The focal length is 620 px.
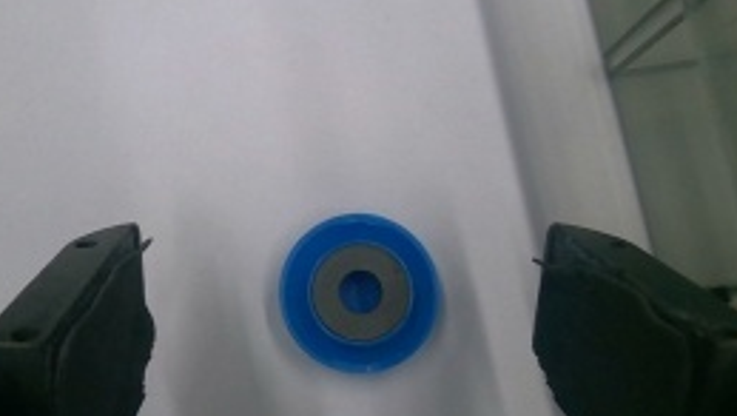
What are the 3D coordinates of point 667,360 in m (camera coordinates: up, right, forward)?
(-0.017, 0.032, 0.072)

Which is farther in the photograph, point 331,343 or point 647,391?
point 331,343

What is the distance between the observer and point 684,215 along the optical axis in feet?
0.373

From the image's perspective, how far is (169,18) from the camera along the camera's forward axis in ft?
0.414

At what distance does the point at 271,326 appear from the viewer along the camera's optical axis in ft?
0.386

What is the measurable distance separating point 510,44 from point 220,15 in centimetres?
6.1

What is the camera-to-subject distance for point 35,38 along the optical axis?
122 millimetres

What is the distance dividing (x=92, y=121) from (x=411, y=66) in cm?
6.6

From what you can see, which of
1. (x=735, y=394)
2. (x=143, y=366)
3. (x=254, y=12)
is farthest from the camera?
(x=254, y=12)

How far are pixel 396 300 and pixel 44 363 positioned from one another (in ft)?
0.215

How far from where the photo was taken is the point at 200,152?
0.400ft

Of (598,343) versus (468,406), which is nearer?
(598,343)

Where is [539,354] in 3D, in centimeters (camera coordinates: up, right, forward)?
(-2.5, 2.9, 11.0)

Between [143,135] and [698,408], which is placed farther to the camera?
[143,135]

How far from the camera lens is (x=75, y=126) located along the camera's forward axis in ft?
0.394

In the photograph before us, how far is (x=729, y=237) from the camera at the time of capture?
0.102m

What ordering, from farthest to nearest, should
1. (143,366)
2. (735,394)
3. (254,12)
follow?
(254,12) > (143,366) > (735,394)

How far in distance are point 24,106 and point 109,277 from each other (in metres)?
0.064

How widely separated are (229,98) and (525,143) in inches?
2.38

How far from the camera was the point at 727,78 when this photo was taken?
0.096 meters

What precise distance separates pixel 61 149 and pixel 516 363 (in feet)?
0.326

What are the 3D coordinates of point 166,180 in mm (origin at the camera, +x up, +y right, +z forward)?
(5, -41, 120)

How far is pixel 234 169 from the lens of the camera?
0.401 feet
